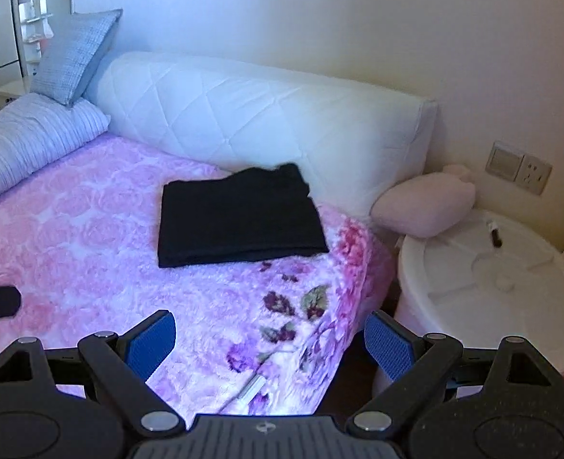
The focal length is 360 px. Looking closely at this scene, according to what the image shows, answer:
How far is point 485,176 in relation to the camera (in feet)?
2.513

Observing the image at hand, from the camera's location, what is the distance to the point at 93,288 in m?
0.571

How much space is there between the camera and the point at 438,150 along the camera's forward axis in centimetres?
79.4

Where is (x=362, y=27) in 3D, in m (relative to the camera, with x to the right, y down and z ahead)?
(0.183, -0.457, 0.711)

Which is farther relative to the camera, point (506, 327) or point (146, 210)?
point (146, 210)

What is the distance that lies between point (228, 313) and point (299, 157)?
392mm

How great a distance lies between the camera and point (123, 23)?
0.973 metres

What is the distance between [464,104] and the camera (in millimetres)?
700

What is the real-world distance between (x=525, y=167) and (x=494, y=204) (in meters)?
0.129

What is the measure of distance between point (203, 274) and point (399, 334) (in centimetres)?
52.7

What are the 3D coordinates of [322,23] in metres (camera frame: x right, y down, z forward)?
(0.096, -0.481, 0.745)

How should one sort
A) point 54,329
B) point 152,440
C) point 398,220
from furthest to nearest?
point 398,220, point 54,329, point 152,440

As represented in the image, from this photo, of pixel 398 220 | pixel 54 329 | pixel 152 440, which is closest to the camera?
pixel 152 440

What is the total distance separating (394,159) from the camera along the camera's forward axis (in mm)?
707

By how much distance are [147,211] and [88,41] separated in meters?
0.677

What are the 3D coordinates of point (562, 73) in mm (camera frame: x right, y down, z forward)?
(595, -333, 538)

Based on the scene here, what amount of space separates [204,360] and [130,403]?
44.5 centimetres

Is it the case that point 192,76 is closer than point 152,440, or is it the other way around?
point 152,440

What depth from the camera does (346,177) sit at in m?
0.737

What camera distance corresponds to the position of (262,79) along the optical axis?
0.796 meters

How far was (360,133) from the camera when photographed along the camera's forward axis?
2.295 ft

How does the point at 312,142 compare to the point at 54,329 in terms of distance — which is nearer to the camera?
the point at 54,329

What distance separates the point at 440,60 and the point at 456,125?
0.154 m
